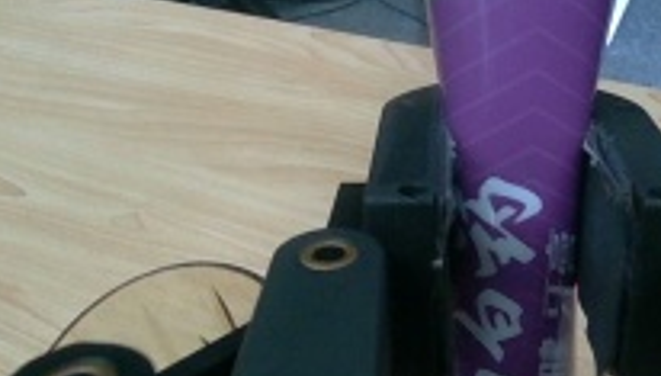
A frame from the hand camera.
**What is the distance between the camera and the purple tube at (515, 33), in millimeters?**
79 mm.

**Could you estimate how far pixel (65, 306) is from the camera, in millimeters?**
367 mm.

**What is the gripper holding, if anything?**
A purple package with white lettering

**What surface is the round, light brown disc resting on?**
The light wooden table

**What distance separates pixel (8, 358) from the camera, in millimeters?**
354 mm.

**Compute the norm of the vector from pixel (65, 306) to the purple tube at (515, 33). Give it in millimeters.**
332 mm.

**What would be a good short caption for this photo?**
A black robotic gripper holds a purple package with white lettering above a wooden table.

